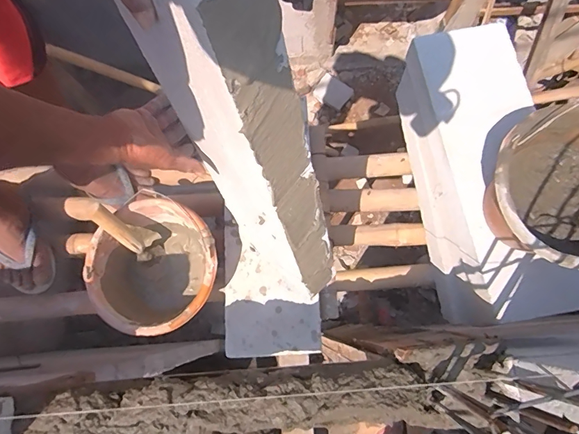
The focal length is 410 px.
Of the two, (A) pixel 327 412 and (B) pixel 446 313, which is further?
(B) pixel 446 313

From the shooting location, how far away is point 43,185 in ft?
3.449

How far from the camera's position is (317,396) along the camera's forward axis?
0.578 metres

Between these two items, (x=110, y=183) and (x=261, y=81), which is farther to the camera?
(x=110, y=183)

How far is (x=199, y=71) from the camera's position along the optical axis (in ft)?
1.291

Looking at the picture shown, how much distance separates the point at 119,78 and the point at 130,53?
5.63 inches

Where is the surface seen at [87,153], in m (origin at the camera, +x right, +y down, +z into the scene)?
(-0.238, -0.075, 0.487)

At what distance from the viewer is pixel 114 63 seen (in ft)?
6.591

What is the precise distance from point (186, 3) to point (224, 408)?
0.516 metres

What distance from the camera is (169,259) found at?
91.2 cm

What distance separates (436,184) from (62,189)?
92.7cm

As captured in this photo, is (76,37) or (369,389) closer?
(369,389)

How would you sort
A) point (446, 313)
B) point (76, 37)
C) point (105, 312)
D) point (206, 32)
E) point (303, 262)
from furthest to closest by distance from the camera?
point (76, 37)
point (446, 313)
point (105, 312)
point (303, 262)
point (206, 32)

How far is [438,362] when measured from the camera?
0.604 metres

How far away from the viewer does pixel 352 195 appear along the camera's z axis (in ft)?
3.235

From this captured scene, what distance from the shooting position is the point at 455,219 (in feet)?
2.654

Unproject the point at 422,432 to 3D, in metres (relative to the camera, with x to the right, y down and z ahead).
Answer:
(0.810, 1.318, 2.460)

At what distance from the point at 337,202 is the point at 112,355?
224.3 cm

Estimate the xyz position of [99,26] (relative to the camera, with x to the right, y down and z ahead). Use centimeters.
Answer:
(-91.1, -91.6, 198.7)

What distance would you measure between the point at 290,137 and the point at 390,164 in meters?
0.610

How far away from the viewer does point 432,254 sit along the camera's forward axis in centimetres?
91.9

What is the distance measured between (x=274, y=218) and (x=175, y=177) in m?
0.536

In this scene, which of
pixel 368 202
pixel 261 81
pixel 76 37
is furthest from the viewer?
pixel 76 37
